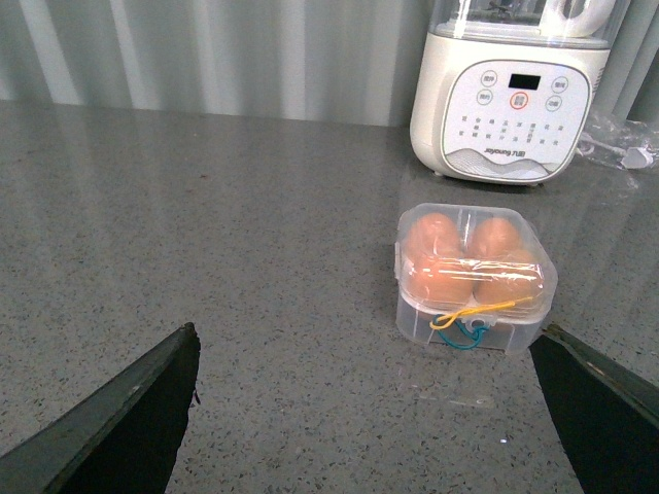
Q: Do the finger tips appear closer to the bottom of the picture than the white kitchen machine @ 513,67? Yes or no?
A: Yes.
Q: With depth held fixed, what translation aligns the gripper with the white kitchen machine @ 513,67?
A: It needs 0.191 m to the right and 0.023 m up.
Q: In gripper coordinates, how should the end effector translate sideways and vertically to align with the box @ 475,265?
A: To center the box @ 475,265 on the tool axis, the gripper moves 0.088 m to the right and 0.073 m down.
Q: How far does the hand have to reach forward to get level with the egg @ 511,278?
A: That'd be 0.140 m.
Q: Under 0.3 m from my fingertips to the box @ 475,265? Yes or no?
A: Yes.
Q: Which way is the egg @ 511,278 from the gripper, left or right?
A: The egg @ 511,278? right.
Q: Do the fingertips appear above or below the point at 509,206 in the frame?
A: The fingertips appear below the point at 509,206 in the frame.
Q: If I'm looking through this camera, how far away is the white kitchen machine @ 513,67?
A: 0.441 m or so.
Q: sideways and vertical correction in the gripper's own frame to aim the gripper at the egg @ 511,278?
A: The in-plane displacement from the gripper axis to the egg @ 511,278 amounts to 0.107 m to the right and 0.075 m down.
